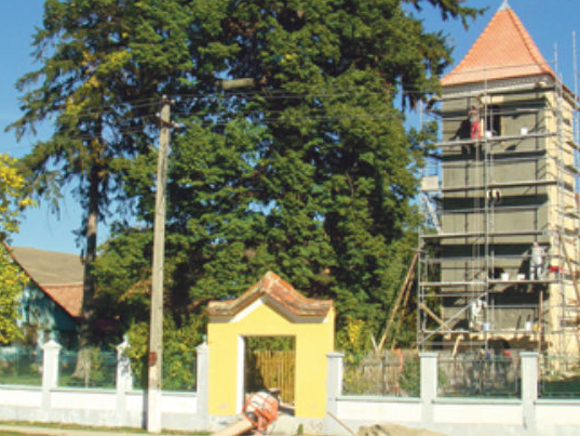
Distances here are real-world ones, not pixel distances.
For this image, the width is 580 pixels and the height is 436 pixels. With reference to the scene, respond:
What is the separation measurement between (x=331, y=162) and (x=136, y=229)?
6.96 m

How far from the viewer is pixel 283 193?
94.3ft

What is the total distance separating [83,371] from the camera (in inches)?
944

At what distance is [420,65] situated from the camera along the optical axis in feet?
99.6

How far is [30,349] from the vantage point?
25367mm

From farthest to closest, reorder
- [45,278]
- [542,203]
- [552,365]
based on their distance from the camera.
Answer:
[45,278], [542,203], [552,365]

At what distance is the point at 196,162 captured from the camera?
92.5 feet

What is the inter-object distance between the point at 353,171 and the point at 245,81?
5.06m

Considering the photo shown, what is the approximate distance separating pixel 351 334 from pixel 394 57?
902 cm

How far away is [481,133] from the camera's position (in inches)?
1346

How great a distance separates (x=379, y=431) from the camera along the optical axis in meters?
15.8

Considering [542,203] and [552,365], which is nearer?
[552,365]

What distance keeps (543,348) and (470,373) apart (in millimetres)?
12813

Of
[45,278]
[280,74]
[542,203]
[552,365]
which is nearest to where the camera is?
[552,365]

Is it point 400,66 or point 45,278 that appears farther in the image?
point 45,278

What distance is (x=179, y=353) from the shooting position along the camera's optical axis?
91.8ft

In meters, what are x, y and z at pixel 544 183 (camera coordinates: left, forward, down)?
(-9.32, 33.01, -1.27)

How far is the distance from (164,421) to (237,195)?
9328 mm

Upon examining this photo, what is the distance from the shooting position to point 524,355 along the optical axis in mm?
19459

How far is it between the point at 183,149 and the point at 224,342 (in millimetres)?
8483

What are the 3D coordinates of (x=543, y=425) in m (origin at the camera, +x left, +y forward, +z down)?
(-5.50, 19.58, 4.49)

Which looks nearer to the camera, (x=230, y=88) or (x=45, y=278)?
(x=230, y=88)

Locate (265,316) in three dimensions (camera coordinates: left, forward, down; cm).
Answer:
(60, 2158, 236)
